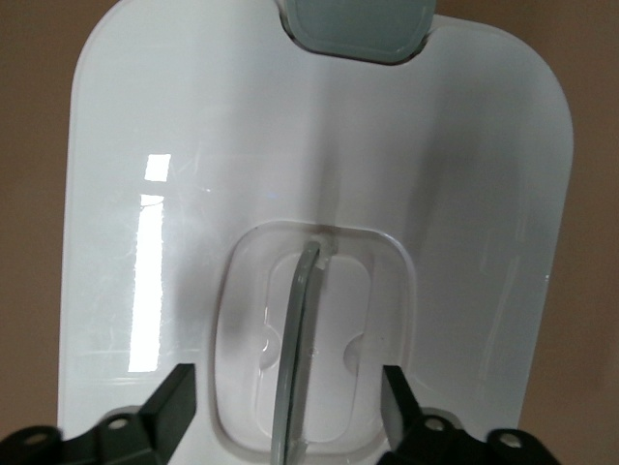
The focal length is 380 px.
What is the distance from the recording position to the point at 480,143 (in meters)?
0.19

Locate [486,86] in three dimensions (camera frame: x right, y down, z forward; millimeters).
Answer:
(87, -75, 187)

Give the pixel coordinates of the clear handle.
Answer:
(295,339)

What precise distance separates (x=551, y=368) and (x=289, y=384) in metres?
0.28

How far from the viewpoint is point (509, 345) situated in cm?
21.1

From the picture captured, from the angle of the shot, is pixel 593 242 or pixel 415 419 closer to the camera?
pixel 415 419

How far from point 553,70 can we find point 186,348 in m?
0.32

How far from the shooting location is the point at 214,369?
0.634ft

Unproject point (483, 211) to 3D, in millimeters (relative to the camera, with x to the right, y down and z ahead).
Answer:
(90, -13, 197)

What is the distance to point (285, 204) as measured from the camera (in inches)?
7.26

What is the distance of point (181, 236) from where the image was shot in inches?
7.13

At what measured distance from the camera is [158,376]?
7.43 inches

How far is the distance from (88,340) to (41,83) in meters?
0.19

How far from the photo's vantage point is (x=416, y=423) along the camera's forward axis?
11.0cm

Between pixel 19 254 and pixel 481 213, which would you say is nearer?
pixel 481 213

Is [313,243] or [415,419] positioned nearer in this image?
[415,419]

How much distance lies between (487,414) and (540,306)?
69 millimetres

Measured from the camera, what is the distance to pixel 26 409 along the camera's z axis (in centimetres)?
31.4
